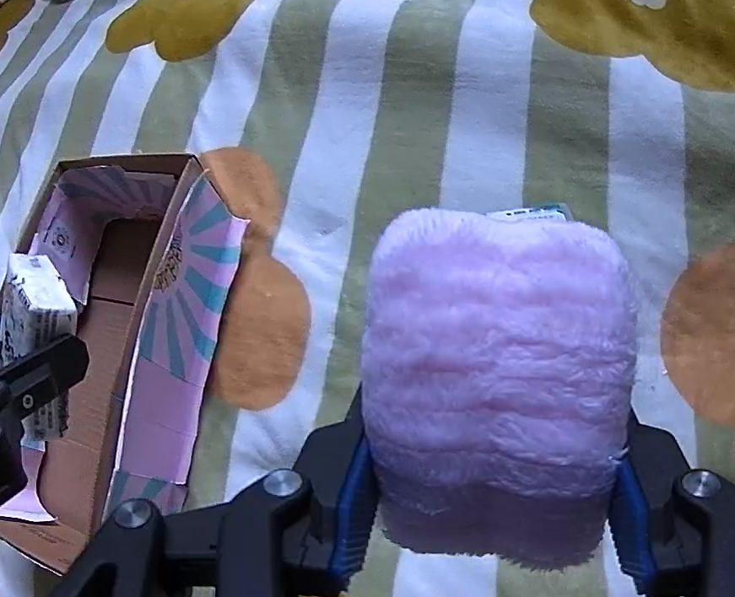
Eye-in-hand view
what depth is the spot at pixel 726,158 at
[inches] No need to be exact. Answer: 13 in
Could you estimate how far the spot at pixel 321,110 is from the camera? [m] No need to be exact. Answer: 0.48 m
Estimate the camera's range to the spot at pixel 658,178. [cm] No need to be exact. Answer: 37 cm
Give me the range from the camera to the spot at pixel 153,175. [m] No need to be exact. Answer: 0.40 m
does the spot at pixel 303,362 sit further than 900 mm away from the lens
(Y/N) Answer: N
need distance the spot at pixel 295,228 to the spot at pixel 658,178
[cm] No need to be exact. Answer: 31 cm
